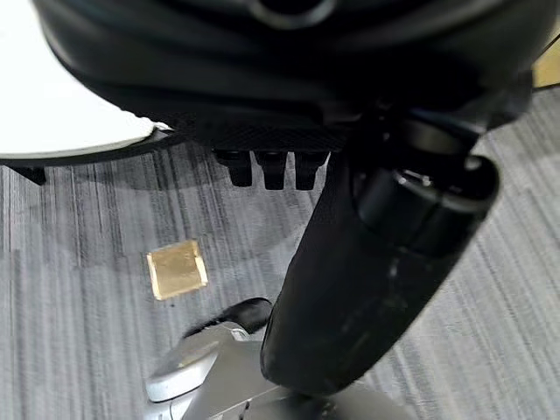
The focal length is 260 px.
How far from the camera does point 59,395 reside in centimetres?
54.5

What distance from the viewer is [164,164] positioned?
705 mm

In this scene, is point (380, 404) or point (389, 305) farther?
point (380, 404)

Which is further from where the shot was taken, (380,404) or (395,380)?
(395,380)

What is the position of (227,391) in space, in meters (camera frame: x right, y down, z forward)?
(-0.049, 0.127, 0.198)

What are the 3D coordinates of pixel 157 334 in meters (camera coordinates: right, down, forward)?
(-0.300, 0.251, 0.590)

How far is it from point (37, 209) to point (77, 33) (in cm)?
85.2

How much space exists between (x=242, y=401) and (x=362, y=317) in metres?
0.158

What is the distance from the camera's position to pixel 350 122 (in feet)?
0.201

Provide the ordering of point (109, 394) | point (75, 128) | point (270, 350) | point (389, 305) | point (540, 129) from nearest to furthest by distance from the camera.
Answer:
point (389, 305)
point (270, 350)
point (75, 128)
point (109, 394)
point (540, 129)

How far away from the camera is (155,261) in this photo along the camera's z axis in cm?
63.2

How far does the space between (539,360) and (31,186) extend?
130.0 centimetres

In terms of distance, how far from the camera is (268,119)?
62mm

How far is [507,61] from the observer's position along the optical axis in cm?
4.7

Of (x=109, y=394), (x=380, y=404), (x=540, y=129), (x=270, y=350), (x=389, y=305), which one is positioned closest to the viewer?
(x=389, y=305)

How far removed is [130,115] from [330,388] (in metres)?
0.359

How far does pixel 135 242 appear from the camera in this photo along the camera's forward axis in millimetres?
642

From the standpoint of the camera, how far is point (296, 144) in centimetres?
7.4

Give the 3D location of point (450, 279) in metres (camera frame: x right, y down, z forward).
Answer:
(0.385, 0.144, 0.657)

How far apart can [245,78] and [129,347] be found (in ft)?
2.306

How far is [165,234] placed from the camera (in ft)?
2.136

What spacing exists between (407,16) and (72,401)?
80.2cm

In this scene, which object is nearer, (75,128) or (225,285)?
(75,128)
